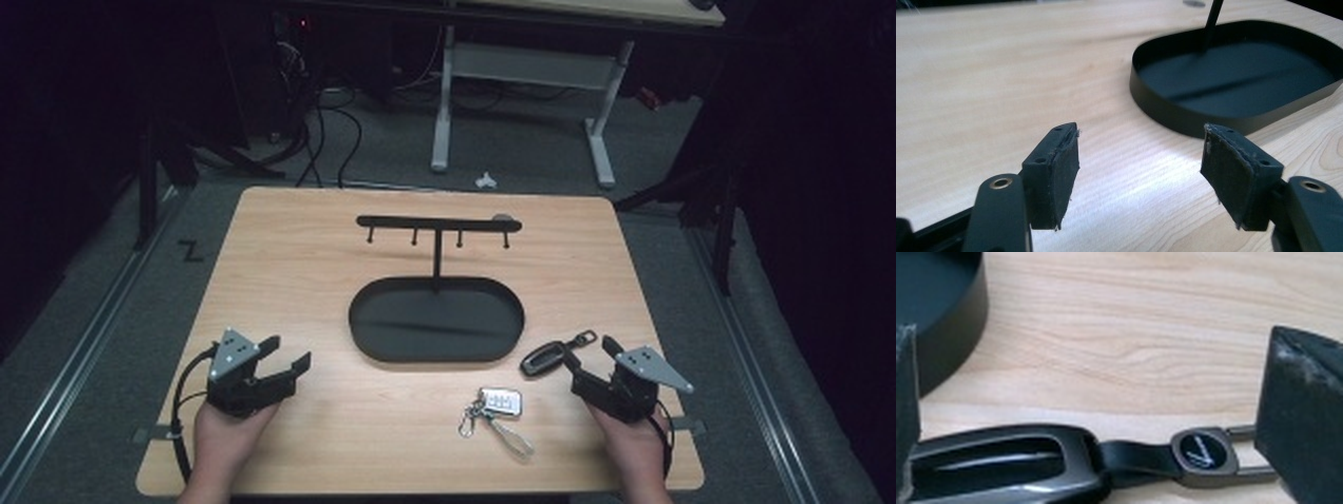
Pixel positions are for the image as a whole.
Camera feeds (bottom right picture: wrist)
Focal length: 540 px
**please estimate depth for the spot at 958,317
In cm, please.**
About 20.6 cm.

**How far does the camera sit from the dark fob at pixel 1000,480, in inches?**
About 6.5 in.

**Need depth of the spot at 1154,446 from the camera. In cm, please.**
About 18.7 cm.

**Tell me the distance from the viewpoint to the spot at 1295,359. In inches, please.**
About 3.7 in.

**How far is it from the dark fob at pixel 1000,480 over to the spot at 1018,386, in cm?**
About 5.7 cm.

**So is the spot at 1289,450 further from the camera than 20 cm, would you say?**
Nope.

